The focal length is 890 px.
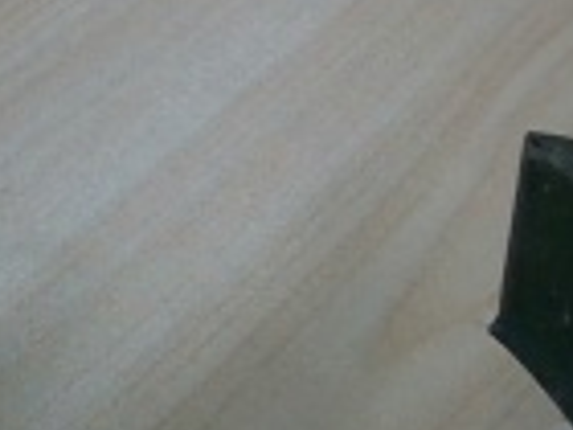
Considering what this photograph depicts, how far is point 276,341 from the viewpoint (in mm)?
130

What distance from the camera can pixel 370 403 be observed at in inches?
5.09

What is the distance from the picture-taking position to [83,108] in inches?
5.49

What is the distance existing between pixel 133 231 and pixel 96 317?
1.4 centimetres

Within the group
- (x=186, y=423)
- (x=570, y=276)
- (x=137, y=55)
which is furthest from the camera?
(x=137, y=55)

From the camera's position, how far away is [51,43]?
14.3 centimetres

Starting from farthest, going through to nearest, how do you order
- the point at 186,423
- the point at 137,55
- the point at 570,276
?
1. the point at 137,55
2. the point at 186,423
3. the point at 570,276

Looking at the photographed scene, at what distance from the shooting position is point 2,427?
4.64 inches

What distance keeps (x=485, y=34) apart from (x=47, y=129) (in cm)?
7.7

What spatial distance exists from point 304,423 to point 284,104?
0.165 ft

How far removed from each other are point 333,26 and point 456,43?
2.1cm

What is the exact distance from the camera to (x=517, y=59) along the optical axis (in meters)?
0.158

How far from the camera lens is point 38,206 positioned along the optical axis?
0.132 metres

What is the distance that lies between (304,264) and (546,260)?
0.049 metres

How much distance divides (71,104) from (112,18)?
0.019 metres

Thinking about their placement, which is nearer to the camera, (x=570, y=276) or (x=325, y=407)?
(x=570, y=276)

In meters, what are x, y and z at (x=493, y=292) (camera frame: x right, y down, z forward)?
(0.029, 0.011, 0.140)

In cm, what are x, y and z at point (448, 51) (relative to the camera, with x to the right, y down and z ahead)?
(2.7, -2.8, 15.6)

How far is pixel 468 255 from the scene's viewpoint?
142 mm

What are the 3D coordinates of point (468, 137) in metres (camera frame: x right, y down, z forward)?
(0.028, -0.013, 0.150)

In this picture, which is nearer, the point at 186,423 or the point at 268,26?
the point at 186,423

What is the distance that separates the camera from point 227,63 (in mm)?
148

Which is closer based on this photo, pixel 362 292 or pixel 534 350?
pixel 534 350
